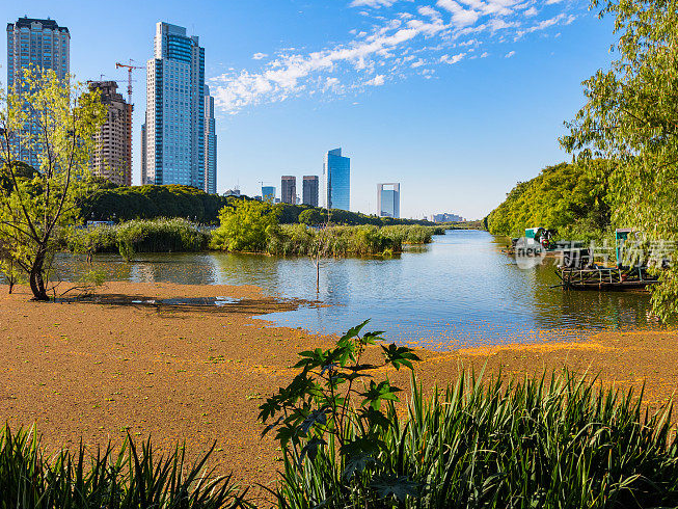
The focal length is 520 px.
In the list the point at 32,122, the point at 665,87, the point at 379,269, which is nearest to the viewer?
the point at 665,87

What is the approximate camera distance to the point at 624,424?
3.30 metres

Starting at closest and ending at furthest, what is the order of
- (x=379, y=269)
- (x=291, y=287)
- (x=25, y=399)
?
(x=25, y=399), (x=291, y=287), (x=379, y=269)

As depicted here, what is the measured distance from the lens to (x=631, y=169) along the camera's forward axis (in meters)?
8.75

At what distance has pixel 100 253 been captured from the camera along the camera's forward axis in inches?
1523

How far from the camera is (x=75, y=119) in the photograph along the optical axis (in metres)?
14.4

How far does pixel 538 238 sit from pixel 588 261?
25000 mm

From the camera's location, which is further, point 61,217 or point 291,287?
point 291,287

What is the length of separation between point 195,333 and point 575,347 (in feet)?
25.4

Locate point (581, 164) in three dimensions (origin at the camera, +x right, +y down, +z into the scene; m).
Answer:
(4.36, -1.61, 9.39)

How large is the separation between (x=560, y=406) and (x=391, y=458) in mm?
1348

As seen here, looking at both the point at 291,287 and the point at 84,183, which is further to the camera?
the point at 291,287

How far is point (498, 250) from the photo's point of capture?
179ft

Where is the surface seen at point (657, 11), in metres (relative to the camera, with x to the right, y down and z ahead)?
(5.35, -4.07, 8.79)

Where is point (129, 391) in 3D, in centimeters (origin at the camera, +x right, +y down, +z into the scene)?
(-274, 178, 673)

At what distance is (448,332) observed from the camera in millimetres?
12137

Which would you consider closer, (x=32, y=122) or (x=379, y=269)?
(x=32, y=122)

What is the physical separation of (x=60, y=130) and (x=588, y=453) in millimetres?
15190

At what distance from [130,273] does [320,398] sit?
2483 cm

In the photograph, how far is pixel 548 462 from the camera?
2.92m

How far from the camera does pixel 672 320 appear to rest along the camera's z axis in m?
14.3

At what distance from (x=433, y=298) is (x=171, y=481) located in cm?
1595

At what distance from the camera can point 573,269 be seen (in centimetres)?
2271
